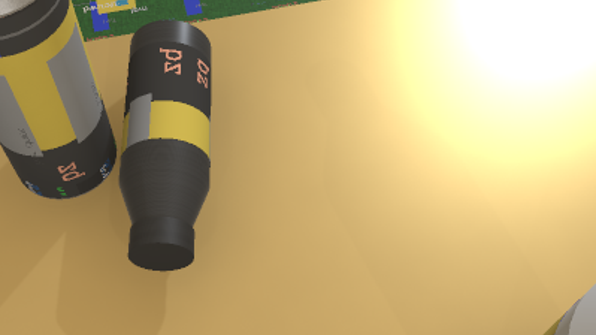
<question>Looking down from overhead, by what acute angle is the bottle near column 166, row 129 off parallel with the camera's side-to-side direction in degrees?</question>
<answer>87</answer>
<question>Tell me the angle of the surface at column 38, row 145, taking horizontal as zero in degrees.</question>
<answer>90</answer>
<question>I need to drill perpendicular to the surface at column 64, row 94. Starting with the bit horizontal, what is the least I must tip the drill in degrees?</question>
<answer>0</answer>
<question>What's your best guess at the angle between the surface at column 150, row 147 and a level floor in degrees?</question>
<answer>12</answer>
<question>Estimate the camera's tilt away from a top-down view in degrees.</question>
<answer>33</answer>
